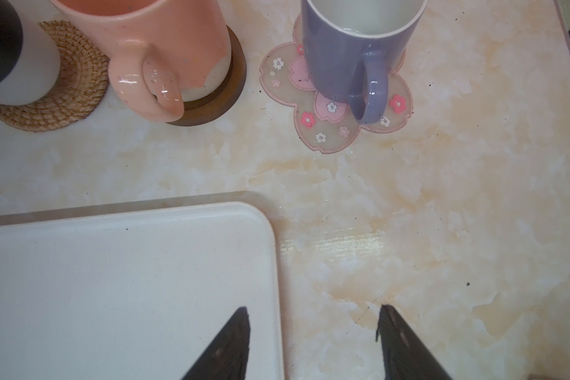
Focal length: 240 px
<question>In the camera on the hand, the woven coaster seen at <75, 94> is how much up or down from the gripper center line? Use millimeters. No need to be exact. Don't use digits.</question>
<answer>sixty millimetres up</answer>
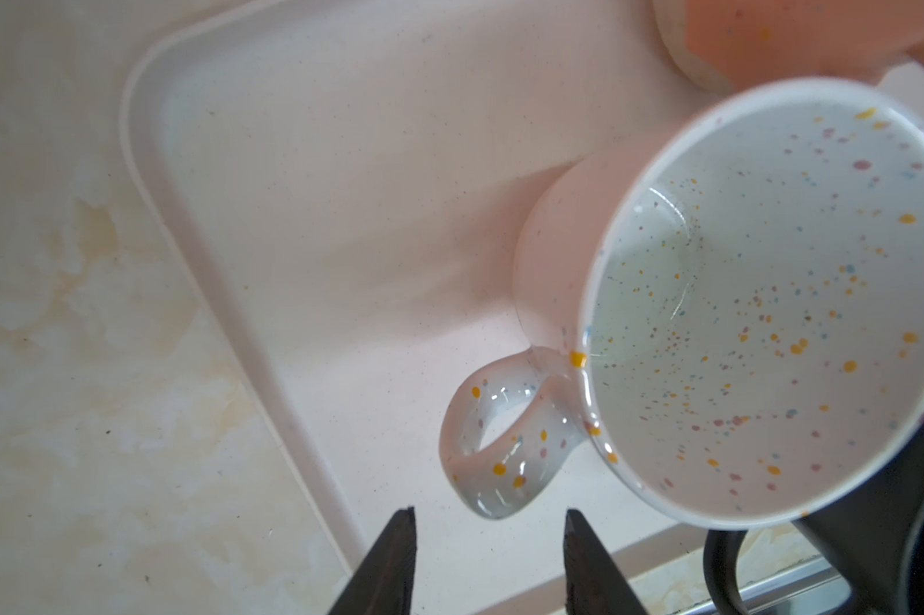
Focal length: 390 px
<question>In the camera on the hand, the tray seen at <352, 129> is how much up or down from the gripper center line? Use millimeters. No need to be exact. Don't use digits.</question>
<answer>seventy-eight millimetres up</answer>
